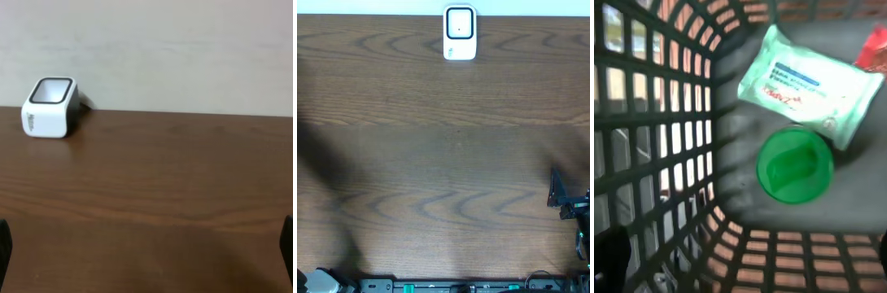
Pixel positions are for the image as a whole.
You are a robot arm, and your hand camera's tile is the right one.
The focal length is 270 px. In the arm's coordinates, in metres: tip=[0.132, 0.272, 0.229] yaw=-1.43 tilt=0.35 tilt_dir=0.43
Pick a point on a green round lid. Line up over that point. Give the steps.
Green round lid: at (795, 165)
Where the gripper would land: (767, 168)
Gap right in the picture ≈ 0.024 m
Gap up in the picture ≈ 0.003 m
Picture right, in the arm's axes = (cos(yaw), sin(yaw)) = (cos(-1.43), sin(-1.43)) = (0.140, -0.990)
Picture up, in the arm's axes = (-sin(yaw), cos(yaw)) = (0.990, 0.140)
Move = gap right * picture right + gap up * picture up = 0.024 * (0.140, -0.990) + 0.003 * (0.990, 0.140) = (0.006, -0.023) m
Goal = tip + move = (0.132, 0.272) + (0.006, -0.023) = (0.138, 0.249) m
Distance to move = sqrt(0.006^2 + (-0.023)^2) = 0.024 m
Lined up before moving (within 0.02 m)? 0.024 >= 0.02, so no
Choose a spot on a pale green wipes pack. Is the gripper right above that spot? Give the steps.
Pale green wipes pack: at (808, 82)
Where the gripper would land: (767, 168)
Gap right in the picture ≈ 0.037 m
Gap up in the picture ≈ 0.078 m
Picture right, in the arm's axes = (cos(yaw), sin(yaw)) = (cos(-1.43), sin(-1.43)) = (0.140, -0.990)
Picture up, in the arm's axes = (-sin(yaw), cos(yaw)) = (0.990, 0.140)
Move = gap right * picture right + gap up * picture up = 0.037 * (0.140, -0.990) + 0.078 * (0.990, 0.140) = (0.082, -0.026) m
Goal = tip + move = (0.132, 0.272) + (0.082, -0.026) = (0.214, 0.246) m
Distance to move = sqrt(0.082^2 + (-0.026)^2) = 0.086 m
Lined up (within 0.02 m)? 0.086 >= 0.02, so no
